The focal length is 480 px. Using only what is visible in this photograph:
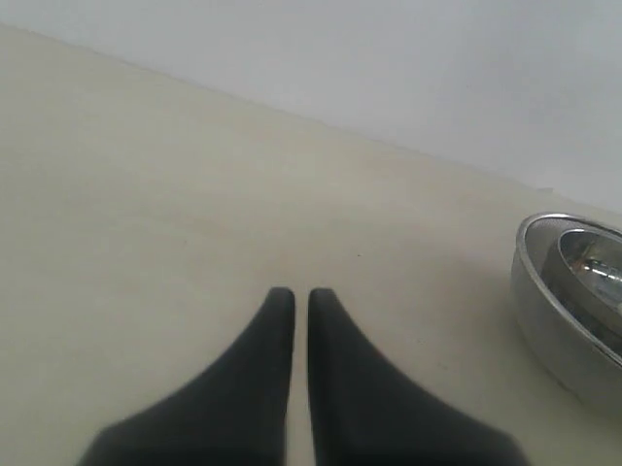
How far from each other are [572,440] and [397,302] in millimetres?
148

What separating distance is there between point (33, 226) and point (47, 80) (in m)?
0.257

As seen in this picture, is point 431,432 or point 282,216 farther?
point 282,216

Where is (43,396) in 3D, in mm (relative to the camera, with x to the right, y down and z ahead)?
(-137, 96, 250)

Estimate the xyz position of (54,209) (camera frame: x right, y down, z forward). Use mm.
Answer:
(-193, -2, 366)

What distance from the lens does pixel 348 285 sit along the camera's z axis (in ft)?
1.284

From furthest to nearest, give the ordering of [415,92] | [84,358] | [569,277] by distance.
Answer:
1. [415,92]
2. [569,277]
3. [84,358]

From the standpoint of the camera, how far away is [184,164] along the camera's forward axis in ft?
1.540

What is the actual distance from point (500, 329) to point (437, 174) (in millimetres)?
267

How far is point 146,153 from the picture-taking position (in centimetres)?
46.6

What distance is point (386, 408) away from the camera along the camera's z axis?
69mm

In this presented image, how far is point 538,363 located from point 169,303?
0.943 ft

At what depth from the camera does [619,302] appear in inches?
16.20

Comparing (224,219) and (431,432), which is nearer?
(431,432)

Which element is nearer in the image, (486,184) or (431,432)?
(431,432)

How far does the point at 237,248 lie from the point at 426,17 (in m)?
0.363

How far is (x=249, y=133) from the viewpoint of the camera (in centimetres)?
56.7

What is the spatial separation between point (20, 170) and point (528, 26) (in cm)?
54.0

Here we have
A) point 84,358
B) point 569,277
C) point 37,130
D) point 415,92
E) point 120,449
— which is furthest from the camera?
point 415,92

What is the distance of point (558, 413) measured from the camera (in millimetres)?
345

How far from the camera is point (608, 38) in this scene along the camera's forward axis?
0.550 meters

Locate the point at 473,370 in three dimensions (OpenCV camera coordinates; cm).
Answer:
(12.1, 11.7, 35.5)

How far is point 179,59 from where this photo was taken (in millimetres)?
626
